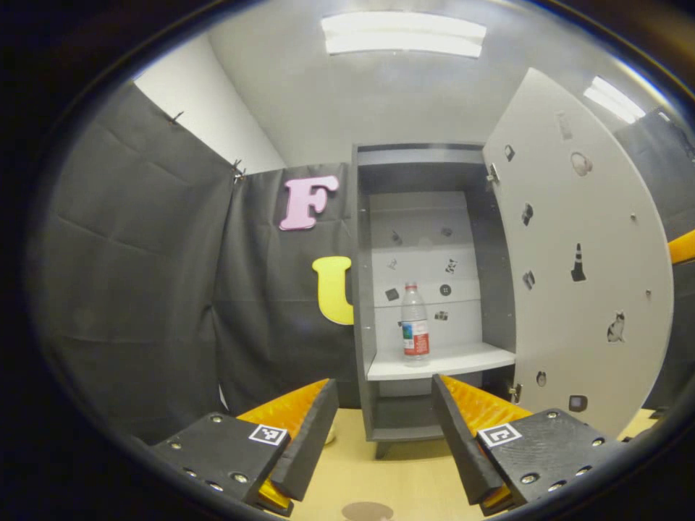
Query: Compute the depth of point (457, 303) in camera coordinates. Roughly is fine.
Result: The depth is 684 millimetres.
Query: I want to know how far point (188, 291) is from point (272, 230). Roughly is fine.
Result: Around 527 millimetres, point to point.
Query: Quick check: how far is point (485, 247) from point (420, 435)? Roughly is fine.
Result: Just about 638 millimetres.
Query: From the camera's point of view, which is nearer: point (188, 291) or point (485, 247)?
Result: Point (485, 247), by the look of it.
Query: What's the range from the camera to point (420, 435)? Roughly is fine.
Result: Maybe 387 millimetres.
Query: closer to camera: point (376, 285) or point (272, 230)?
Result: Point (376, 285) sits closer.
